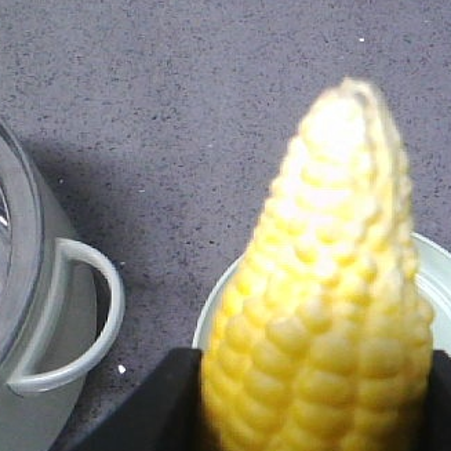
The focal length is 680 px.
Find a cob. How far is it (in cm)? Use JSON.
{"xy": [315, 368], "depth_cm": 9.5}
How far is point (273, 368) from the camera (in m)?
0.10
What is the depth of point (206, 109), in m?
0.50
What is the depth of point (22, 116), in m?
0.49
